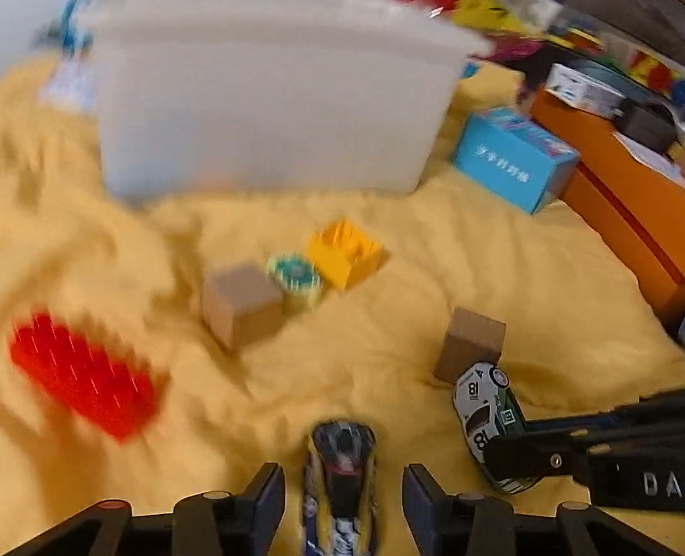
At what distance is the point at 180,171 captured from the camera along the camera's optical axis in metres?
0.30

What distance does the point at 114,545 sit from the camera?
0.07 meters

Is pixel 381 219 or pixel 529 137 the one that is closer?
pixel 381 219

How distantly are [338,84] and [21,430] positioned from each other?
26.3cm

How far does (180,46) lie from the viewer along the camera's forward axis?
0.776 ft

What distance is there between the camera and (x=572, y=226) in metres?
0.41

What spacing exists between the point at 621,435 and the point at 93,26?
302mm

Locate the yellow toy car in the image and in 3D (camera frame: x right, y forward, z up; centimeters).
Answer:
[342,501], at (0.0, 16.1, -8.2)

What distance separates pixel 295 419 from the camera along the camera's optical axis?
0.20 metres

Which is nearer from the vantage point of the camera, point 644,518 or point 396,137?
point 644,518

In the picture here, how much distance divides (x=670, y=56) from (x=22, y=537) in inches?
33.07

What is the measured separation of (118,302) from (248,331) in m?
0.07

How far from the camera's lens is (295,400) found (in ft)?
0.67

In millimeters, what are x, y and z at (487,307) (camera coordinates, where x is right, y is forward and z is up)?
(91, 291, -17)

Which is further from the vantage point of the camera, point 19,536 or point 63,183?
point 63,183

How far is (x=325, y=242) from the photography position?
10.99 inches

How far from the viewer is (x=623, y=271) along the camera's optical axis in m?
0.36

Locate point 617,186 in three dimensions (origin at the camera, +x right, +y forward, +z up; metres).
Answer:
(0.266, 0.404, 0.102)
